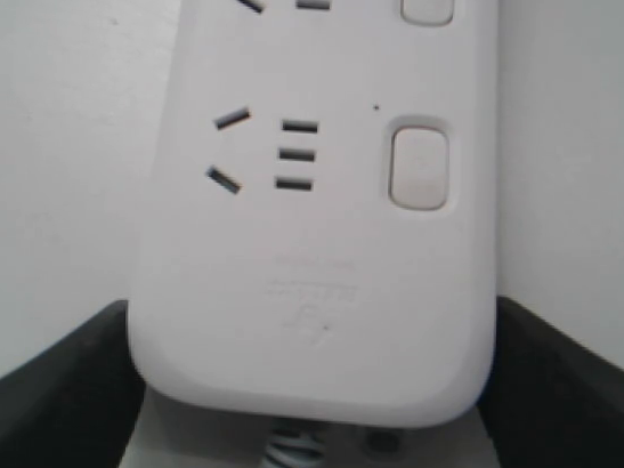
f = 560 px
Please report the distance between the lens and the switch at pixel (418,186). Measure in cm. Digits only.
11
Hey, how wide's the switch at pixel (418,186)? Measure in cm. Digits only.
1
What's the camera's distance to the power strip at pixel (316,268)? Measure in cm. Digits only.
11
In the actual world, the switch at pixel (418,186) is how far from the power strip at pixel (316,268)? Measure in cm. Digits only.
3
